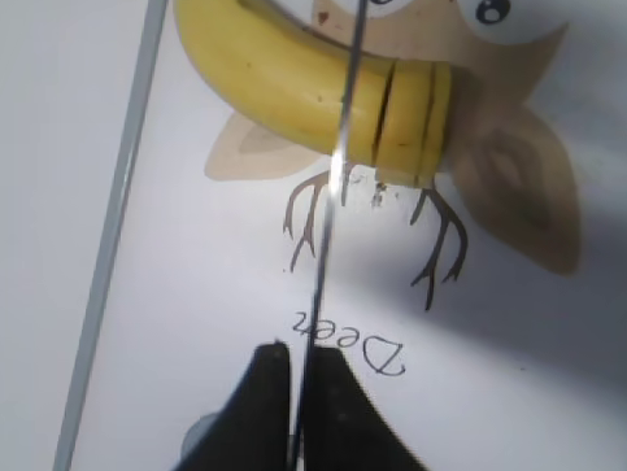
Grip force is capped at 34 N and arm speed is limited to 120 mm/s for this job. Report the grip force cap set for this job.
The grip force is capped at 34 N.
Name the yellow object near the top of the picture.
It is a banana with cuts near one end.
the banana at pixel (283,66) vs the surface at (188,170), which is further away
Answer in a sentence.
That would be the surface at (188,170).
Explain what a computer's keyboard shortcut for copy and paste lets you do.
It lets you duplicate selected text or files in another place without using menus.
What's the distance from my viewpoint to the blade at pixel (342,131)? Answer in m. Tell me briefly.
0.20 metres or so.
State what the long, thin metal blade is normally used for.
It is normally used for cutting or slicing things such as food.
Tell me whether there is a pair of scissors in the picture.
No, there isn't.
